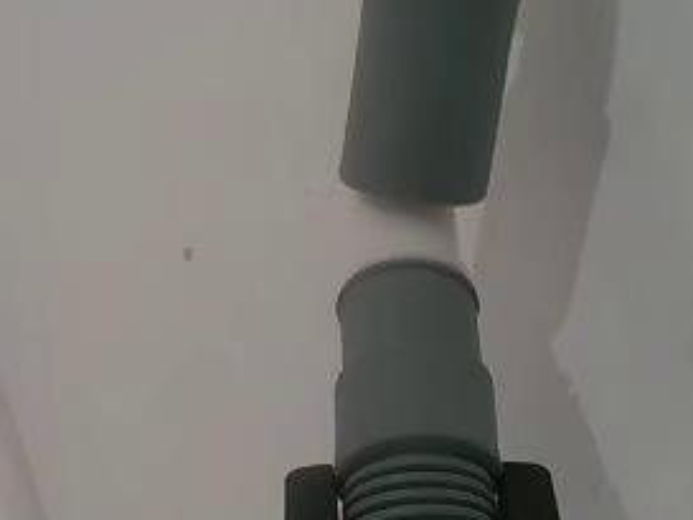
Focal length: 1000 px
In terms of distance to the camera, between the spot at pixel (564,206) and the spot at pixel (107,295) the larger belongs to the spot at pixel (107,295).
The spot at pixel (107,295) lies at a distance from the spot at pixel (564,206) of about 14.4 cm.
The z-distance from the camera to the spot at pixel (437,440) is 13.5 cm.
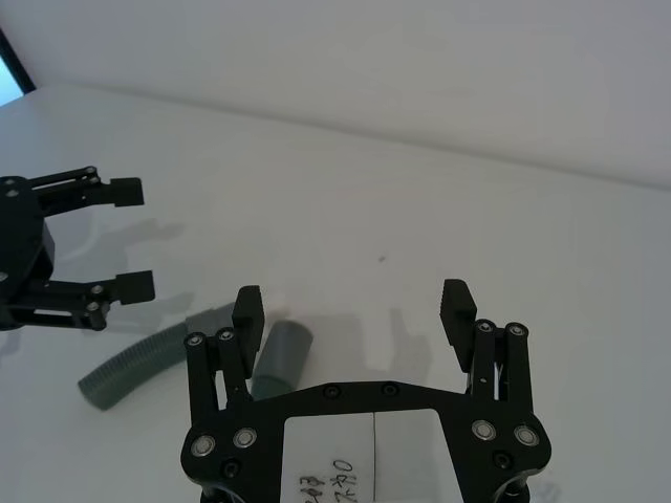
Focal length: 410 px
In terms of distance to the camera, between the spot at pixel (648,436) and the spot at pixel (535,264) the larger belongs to the spot at pixel (535,264).
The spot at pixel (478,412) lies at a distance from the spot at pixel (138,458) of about 22.9 cm.
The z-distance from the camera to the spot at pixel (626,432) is 27.7 cm.
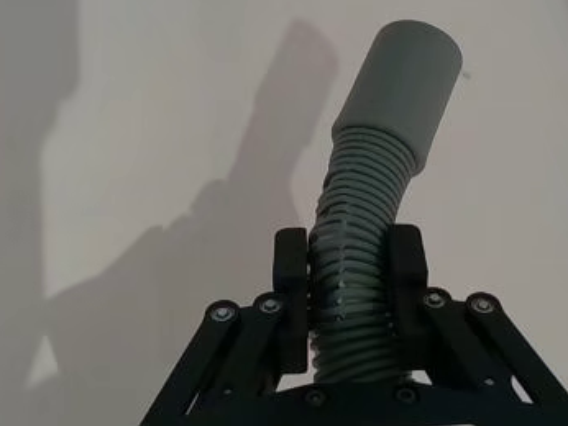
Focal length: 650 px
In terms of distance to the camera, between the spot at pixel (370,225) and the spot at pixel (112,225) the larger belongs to the spot at pixel (112,225).
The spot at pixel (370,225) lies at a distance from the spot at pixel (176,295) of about 8.7 cm.
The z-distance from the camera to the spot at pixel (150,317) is 21.8 cm.
